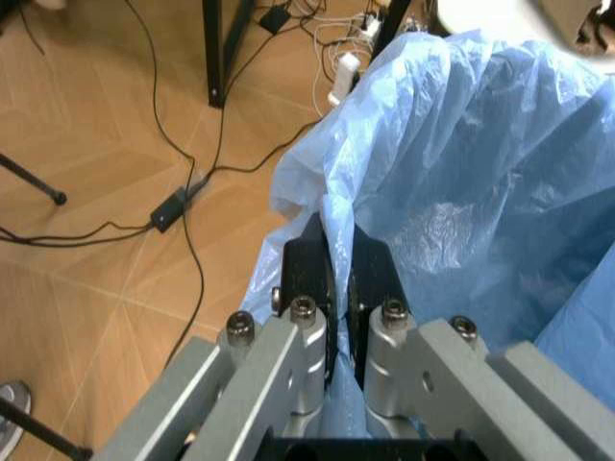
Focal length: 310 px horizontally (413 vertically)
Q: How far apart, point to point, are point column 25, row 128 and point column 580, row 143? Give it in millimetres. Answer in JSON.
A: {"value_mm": 1414}
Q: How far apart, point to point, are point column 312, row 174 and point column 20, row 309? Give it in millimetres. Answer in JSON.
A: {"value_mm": 1020}
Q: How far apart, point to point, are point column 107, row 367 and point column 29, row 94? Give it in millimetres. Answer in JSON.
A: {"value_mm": 848}
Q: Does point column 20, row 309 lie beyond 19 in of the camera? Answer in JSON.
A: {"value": true}
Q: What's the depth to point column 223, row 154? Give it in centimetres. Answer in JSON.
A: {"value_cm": 114.3}
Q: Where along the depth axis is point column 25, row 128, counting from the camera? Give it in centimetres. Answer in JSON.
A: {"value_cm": 103.9}
